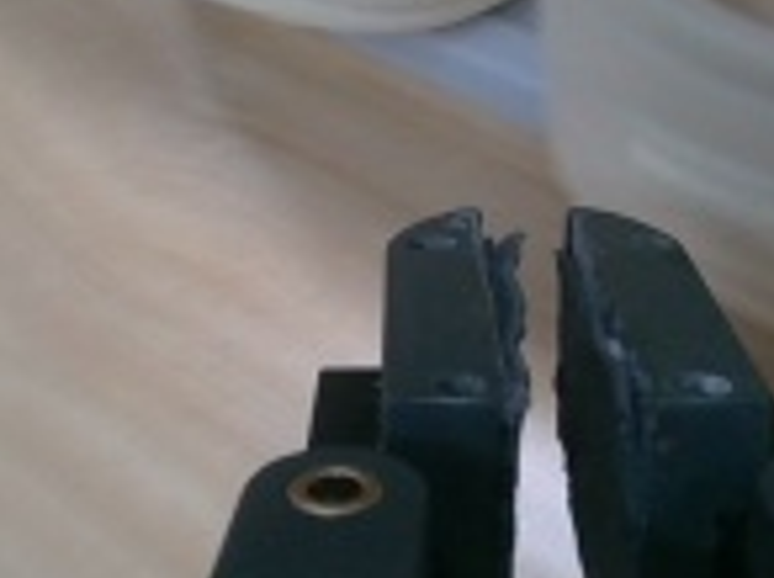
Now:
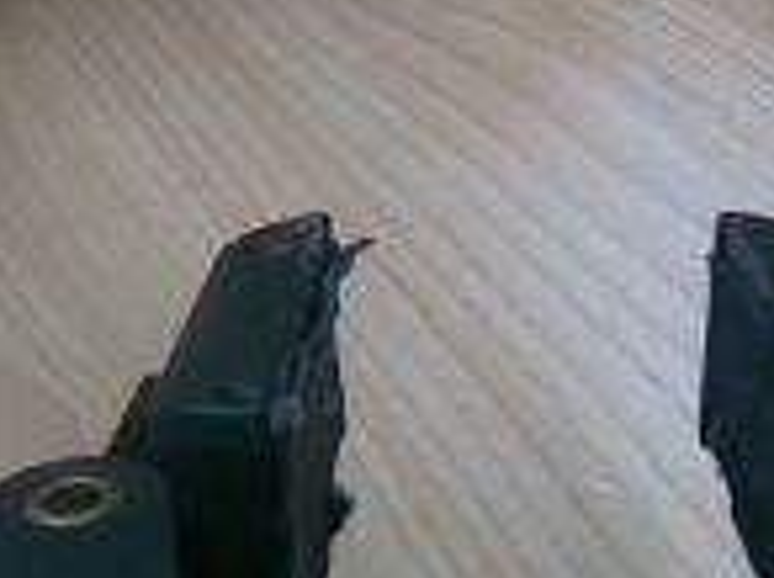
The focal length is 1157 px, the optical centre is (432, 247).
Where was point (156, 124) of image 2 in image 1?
out of view
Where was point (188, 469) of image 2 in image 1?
on the gripper
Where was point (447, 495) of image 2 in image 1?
out of view
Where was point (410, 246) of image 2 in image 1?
out of view
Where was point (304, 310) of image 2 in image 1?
on the gripper
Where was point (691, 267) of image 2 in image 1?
out of view
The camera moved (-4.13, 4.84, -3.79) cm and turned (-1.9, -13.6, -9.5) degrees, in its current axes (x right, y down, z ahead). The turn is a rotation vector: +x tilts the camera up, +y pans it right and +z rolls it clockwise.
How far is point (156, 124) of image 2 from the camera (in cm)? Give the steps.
Same point in image 1: out of view, so can't triangulate
Depth by eye ≈ 25.8 cm
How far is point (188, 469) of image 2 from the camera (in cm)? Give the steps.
Same point in image 1: it moves with the camera, so can't triangulate
Depth by eye ≈ 7.3 cm
